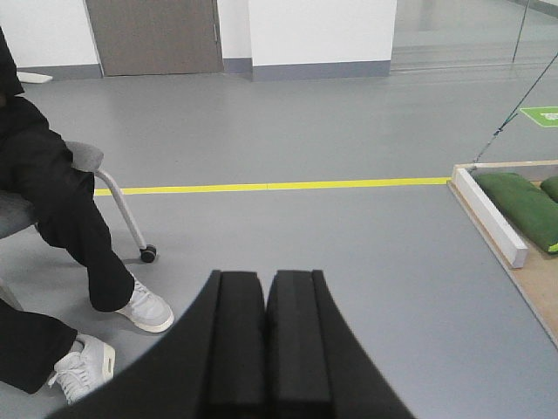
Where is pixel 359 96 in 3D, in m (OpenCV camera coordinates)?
(0.568, -0.595, 2.714)

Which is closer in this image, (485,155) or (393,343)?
(393,343)

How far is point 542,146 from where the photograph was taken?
2.067 m

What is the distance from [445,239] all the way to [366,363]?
1.539 m

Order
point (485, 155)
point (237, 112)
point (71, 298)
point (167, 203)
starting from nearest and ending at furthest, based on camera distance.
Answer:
point (71, 298), point (167, 203), point (485, 155), point (237, 112)

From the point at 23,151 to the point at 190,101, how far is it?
185.7cm

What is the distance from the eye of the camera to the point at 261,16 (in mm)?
2834

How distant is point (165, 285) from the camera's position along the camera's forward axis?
138.3cm

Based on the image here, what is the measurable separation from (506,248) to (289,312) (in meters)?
1.486

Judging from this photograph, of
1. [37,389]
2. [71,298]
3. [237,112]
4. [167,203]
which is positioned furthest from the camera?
[237,112]

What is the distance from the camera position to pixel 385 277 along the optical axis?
1364 mm

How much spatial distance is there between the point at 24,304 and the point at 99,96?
1.923m

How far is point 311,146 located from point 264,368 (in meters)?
2.097

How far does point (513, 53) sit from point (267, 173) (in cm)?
224.3

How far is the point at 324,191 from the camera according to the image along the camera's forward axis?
5.911ft

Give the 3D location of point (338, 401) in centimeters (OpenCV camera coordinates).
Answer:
(1.3, 3.8, 7.9)

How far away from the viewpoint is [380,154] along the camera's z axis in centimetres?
206.5

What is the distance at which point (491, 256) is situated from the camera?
1.424m

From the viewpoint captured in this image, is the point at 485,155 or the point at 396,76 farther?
the point at 396,76

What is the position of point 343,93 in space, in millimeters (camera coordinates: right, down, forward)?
(477, -621, 2758)

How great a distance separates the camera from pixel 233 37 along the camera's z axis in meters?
3.130

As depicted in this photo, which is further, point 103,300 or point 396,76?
point 396,76

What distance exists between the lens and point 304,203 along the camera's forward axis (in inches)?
68.19
